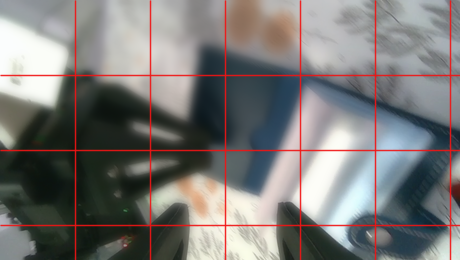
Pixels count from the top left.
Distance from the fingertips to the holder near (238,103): 9.4 centimeters.
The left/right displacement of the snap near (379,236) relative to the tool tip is 7.4 centimeters to the right.
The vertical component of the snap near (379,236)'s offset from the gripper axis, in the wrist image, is 2.7 centimeters down.
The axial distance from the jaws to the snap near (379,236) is 1.4 centimeters.
